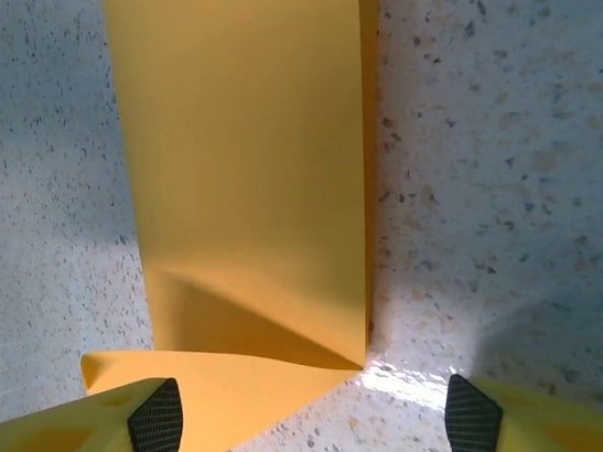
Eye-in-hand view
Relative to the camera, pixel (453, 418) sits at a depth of 0.09 m.
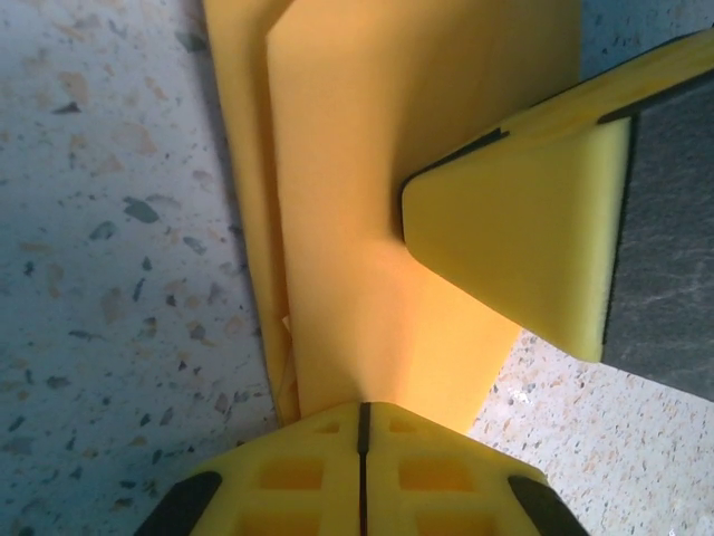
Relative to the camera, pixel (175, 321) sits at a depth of 0.07 m.
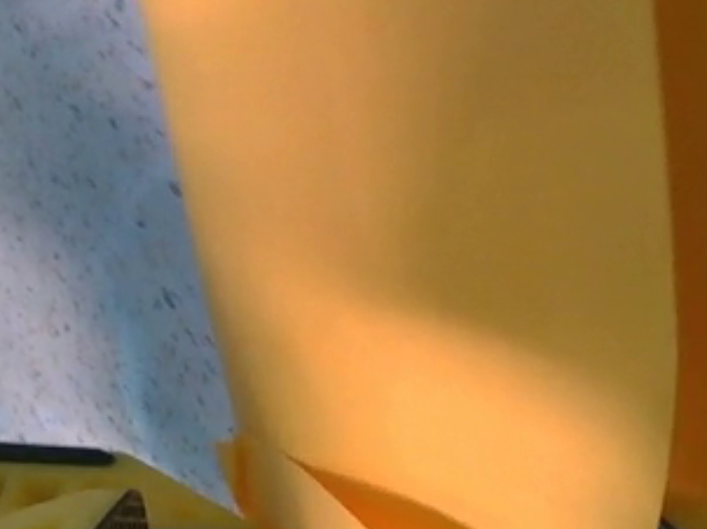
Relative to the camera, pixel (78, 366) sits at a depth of 0.24 m.
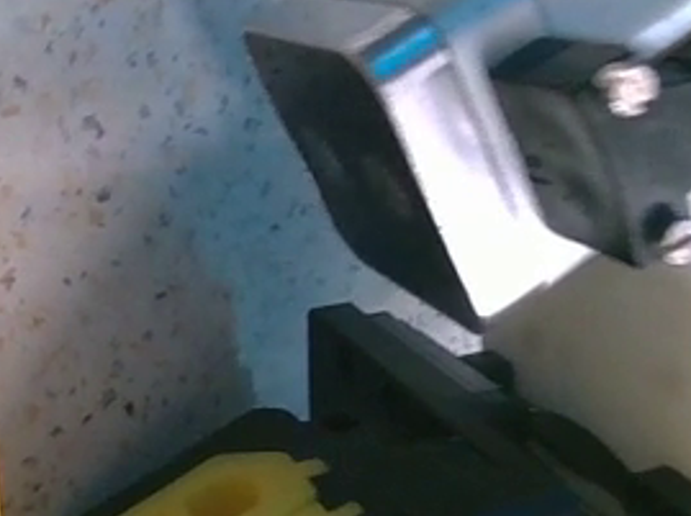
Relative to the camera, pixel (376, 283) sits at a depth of 0.23 m.
